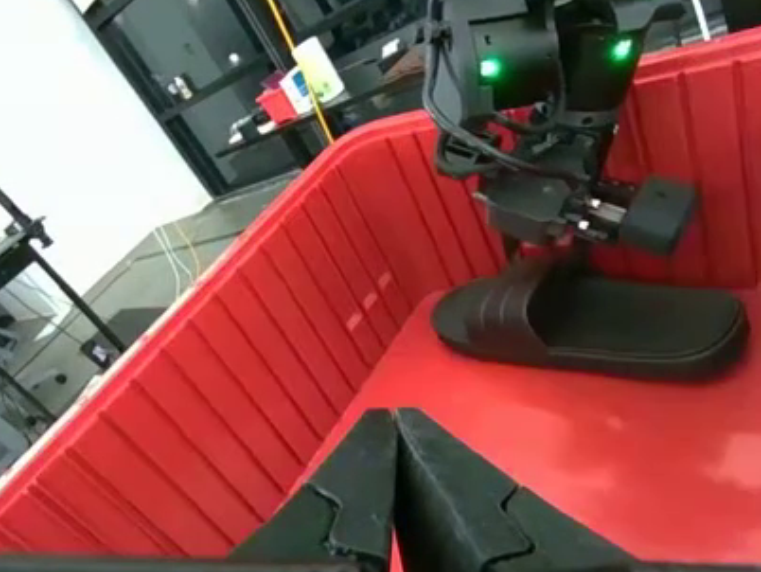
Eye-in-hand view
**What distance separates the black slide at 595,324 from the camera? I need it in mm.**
511 mm

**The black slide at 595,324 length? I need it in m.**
0.259 m

